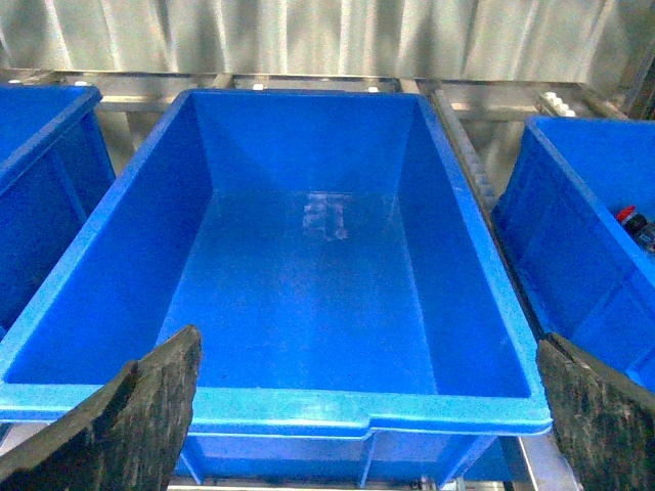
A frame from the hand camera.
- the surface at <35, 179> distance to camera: 462 millimeters
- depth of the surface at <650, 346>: 333 millimeters
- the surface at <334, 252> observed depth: 596 millimeters
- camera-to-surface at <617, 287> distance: 368 millimeters
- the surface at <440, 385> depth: 417 millimeters
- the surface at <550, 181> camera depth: 481 millimeters
